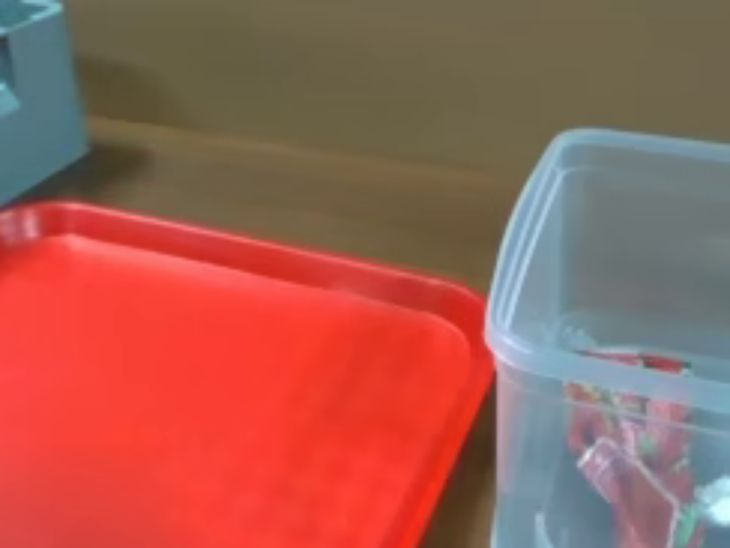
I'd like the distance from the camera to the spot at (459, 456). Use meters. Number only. 0.389
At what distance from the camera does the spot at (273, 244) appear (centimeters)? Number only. 50.9
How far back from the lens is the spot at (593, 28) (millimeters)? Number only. 571
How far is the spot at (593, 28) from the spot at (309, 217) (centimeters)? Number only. 20.2
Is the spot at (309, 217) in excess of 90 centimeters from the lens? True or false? False
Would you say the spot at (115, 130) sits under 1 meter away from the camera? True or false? True
